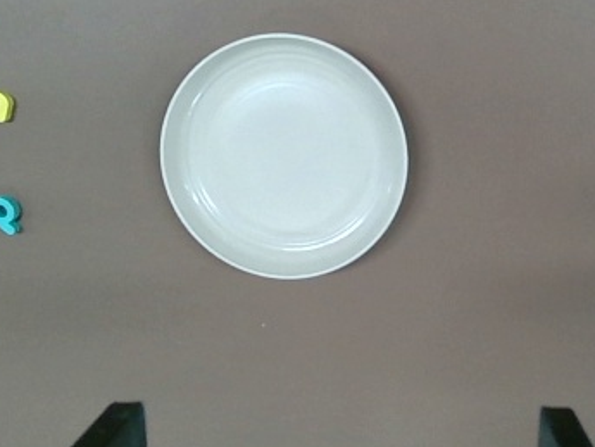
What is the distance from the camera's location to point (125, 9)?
55.1cm

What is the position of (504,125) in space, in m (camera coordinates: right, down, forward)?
(0.167, -0.079, 0.520)

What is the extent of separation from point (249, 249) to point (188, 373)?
0.141 metres

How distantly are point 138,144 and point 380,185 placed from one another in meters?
0.207

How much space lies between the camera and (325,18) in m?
0.523

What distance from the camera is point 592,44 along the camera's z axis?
1.610ft

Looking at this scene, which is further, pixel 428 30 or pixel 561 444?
pixel 428 30

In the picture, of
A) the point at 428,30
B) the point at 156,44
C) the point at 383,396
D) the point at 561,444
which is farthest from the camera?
the point at 383,396

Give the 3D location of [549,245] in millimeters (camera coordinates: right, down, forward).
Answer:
(211, 19, 541)

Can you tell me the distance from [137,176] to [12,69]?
0.438ft

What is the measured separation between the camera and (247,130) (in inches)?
21.82

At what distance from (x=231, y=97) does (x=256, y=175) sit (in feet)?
0.218

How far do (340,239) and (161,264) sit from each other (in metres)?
0.163

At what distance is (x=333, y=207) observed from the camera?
55.9 cm

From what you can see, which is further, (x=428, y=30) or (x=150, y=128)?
(x=150, y=128)

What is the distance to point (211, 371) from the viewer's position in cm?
63.1

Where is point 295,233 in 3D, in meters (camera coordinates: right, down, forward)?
(0.000, 0.008, 0.571)

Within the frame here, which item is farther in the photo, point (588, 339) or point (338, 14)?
point (588, 339)

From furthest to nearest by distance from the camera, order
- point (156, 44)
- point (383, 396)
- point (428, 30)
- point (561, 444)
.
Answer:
point (383, 396)
point (156, 44)
point (428, 30)
point (561, 444)

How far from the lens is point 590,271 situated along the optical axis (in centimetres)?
54.0

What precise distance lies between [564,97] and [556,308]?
0.181 m

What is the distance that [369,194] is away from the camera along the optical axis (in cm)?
54.7

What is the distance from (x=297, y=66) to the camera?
52.9 centimetres
